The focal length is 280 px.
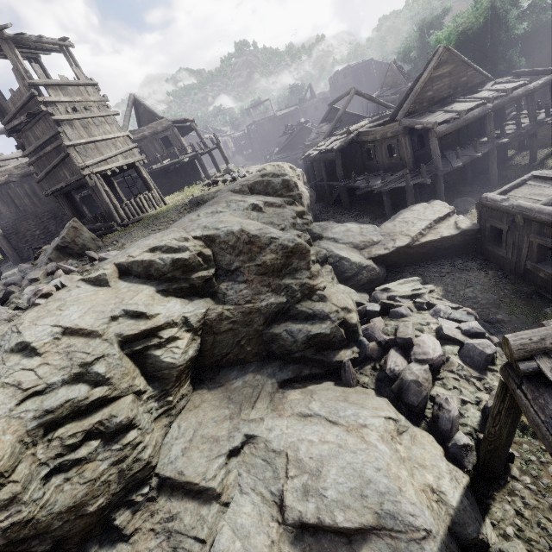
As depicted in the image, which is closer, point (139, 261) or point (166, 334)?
point (166, 334)

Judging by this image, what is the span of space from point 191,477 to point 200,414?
1431 millimetres

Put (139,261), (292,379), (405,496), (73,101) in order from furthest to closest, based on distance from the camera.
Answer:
(73,101), (292,379), (139,261), (405,496)

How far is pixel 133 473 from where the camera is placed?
582 centimetres

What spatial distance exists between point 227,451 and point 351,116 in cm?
3435

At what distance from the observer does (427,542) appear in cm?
469

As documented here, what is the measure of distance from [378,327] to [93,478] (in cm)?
845

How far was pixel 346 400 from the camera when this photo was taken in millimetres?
7887

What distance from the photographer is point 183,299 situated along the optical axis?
315 inches

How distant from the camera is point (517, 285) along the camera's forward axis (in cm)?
1077

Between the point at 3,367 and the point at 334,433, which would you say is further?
the point at 334,433

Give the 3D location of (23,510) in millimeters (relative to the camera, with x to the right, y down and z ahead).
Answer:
(-4199, 3898, 4594)

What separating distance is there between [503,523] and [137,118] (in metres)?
34.9

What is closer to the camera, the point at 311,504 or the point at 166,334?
the point at 311,504

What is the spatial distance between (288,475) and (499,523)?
449 cm

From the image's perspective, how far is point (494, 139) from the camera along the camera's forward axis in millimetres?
17594

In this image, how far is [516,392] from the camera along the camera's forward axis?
4.19 meters

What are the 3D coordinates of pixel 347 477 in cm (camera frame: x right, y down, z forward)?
(150, 426, 583)

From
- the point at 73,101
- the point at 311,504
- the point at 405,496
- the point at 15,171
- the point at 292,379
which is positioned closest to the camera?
the point at 405,496

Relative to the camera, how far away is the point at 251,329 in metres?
8.68

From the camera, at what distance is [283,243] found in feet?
29.7

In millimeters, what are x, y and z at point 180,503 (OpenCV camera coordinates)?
(-2146, 5118, 6215)

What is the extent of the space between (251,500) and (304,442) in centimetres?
171
